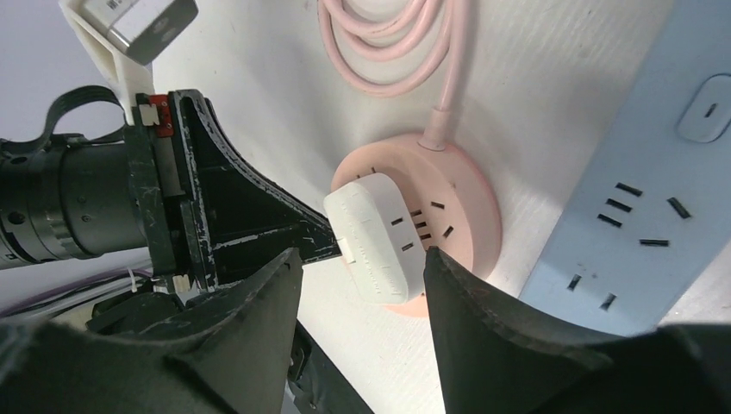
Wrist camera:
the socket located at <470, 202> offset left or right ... 4.9 cm to the right
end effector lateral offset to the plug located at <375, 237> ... 0.7 cm to the right
